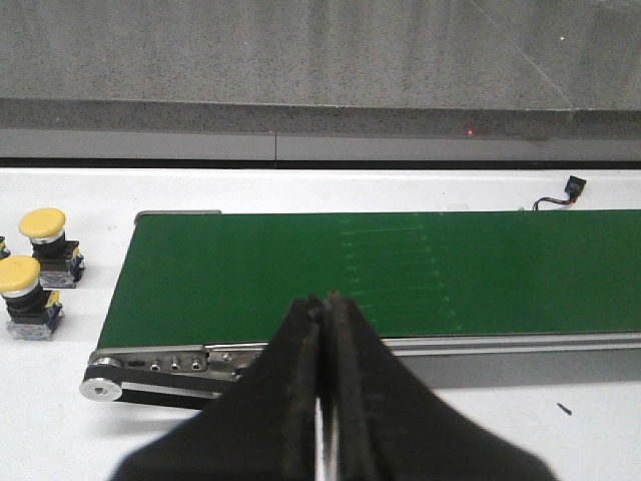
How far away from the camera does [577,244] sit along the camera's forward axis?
0.47 m

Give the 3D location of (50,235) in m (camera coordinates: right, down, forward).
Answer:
(-0.238, 0.014, 0.437)

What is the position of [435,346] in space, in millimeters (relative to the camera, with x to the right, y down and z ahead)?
(87, 97, 381)

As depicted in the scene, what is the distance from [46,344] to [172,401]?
149 mm

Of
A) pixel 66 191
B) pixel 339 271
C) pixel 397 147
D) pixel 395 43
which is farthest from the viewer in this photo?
pixel 395 43

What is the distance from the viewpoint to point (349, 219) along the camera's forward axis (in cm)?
47.6

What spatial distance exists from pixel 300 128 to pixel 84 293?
30.5 centimetres

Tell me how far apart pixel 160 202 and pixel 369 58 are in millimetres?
356

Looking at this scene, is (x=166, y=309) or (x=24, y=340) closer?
(x=166, y=309)

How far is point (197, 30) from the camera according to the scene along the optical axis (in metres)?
0.76

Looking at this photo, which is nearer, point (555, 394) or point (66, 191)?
point (555, 394)

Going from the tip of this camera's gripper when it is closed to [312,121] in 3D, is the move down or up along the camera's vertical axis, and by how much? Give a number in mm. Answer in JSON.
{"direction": "up", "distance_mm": 154}

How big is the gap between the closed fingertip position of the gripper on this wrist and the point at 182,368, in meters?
0.27

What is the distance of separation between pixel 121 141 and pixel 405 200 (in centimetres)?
36.0

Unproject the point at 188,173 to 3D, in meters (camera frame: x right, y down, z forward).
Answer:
(-0.170, -0.059, 0.633)

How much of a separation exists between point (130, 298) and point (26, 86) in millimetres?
355

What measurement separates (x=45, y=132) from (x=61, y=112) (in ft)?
0.13

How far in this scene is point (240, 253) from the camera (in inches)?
17.09

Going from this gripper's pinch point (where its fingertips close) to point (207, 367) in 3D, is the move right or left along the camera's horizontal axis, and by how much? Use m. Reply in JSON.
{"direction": "left", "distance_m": 0.083}

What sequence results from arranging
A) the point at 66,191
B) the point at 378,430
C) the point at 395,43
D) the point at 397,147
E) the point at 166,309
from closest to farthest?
the point at 378,430, the point at 166,309, the point at 66,191, the point at 397,147, the point at 395,43

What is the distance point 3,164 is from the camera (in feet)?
2.05

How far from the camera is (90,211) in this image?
56.6cm

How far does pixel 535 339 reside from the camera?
38.5 cm

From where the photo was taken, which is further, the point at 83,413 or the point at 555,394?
the point at 555,394

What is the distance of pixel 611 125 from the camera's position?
0.64 m

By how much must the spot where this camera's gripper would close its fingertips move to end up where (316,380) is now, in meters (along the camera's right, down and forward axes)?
(0.000, -0.004, -0.026)

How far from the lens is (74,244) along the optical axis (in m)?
0.47
